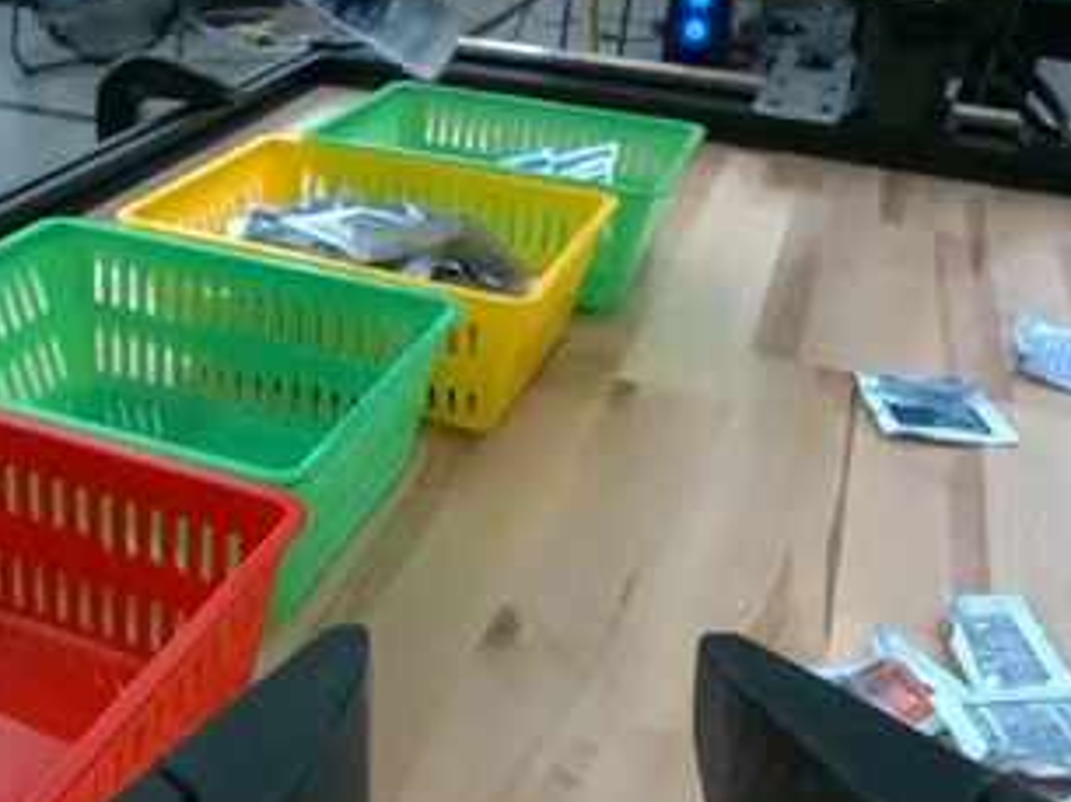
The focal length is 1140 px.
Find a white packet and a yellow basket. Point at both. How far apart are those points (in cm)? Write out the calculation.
White packet: at (1002, 646), depth ≈ 32.6 cm
Yellow basket: at (544, 218), depth ≈ 48.0 cm
Gap in the image plane ≈ 19.8 cm
Depth gap = 48.0 − 32.6 = 15.4 cm
Straight-line distance = √(gap in the image plane² + depth gap²) = √(19.8² + 15.4²) = 25.1 cm
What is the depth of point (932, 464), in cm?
41.4
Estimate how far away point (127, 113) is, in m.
0.685
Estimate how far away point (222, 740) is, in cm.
7.9
